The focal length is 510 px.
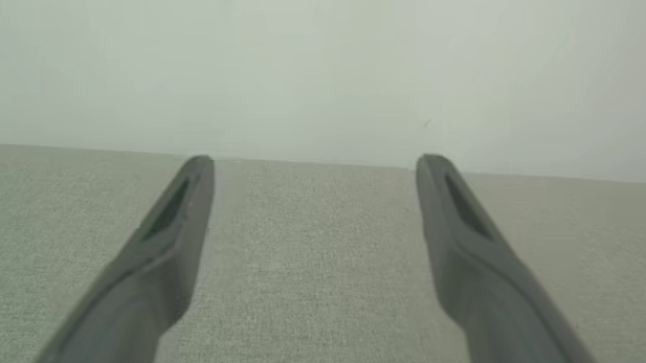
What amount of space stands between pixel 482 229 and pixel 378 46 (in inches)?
22.29

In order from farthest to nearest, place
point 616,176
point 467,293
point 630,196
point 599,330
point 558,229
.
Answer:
point 616,176 → point 630,196 → point 558,229 → point 599,330 → point 467,293

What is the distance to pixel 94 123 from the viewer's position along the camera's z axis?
2.044ft

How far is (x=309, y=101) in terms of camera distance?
2.117 feet

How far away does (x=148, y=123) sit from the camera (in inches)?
24.85

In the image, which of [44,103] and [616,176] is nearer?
[44,103]

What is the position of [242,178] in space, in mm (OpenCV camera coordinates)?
(-72, -3, 450)

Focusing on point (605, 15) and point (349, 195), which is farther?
point (605, 15)

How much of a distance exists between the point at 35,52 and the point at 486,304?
64.3 centimetres

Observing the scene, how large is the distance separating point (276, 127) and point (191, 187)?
1.850 ft

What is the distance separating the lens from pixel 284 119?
2.137ft

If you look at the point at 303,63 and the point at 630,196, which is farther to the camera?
the point at 303,63

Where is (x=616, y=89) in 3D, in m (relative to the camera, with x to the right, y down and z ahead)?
(0.405, -0.128, 0.692)

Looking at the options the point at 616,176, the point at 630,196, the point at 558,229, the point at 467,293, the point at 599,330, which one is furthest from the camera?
the point at 616,176

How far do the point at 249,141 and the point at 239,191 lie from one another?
242mm

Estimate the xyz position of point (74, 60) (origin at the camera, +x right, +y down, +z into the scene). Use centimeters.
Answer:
(-29.8, -14.6, 58.7)

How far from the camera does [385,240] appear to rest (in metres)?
0.381

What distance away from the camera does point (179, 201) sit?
9.6 cm

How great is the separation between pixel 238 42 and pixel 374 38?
168mm

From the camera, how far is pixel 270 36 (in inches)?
23.75

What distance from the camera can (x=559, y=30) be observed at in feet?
2.116

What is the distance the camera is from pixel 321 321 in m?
0.300

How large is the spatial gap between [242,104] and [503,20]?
346 mm
